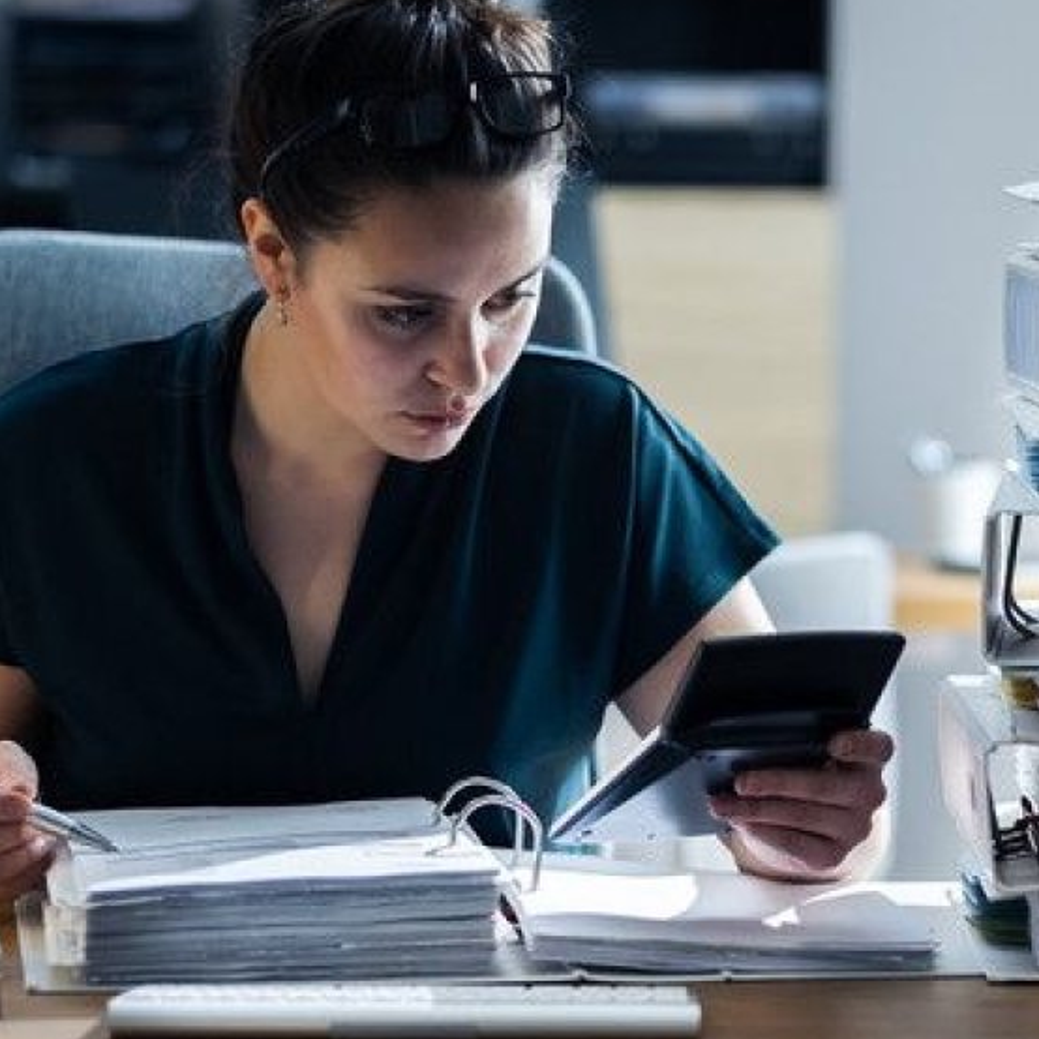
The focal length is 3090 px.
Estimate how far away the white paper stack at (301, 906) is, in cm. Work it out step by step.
Edge pixels: (44, 900), (503, 885)
Actual size: about 22.6 cm
Size in pixels = sqrt((503 - 44)^2 + (900 - 885)^2) = 459 px
Distance from the camera = focal length * actual size / size in pixels = 3090 * 22.6 / 459 = 152.1 cm
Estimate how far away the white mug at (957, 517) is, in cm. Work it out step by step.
Edge pixels: (957, 455), (957, 572)
Actual size: about 15.1 cm
Size in pixels = 572 - 455 = 117 px
Distance from the camera = focal length * actual size / size in pixels = 3090 * 15.1 / 117 = 398.8 cm
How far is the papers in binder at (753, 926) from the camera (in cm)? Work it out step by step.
Edge pixels: (514, 918), (945, 926)
Actual size: about 21.8 cm
Size in pixels = sqrt((945 - 514)^2 + (926 - 918)^2) = 431 px
Distance from the camera = focal length * actual size / size in pixels = 3090 * 21.8 / 431 = 156.3 cm
